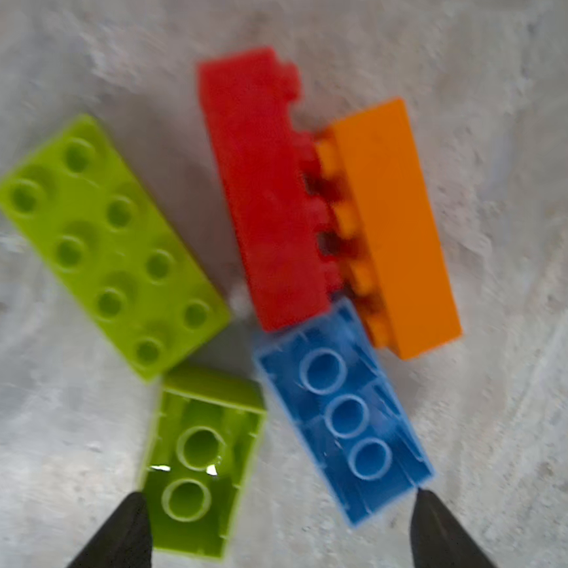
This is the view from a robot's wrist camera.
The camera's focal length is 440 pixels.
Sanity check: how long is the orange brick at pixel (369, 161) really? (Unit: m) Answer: 0.064m
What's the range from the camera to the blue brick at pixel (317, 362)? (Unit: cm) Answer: 13.3cm
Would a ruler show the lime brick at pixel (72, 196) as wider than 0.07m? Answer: No
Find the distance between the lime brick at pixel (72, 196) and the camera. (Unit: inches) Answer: 4.5in
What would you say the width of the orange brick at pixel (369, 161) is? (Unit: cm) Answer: 2.5cm
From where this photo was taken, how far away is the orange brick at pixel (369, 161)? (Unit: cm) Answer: 11.4cm
